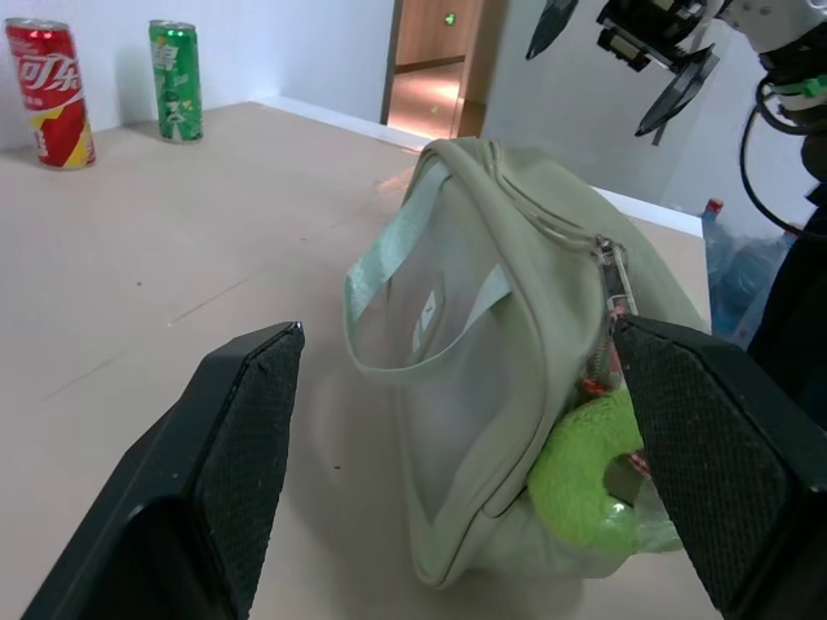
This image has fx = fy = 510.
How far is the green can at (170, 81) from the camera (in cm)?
59.3
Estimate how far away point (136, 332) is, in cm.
35.0
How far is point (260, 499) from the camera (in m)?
0.076
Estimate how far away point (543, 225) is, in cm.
22.9
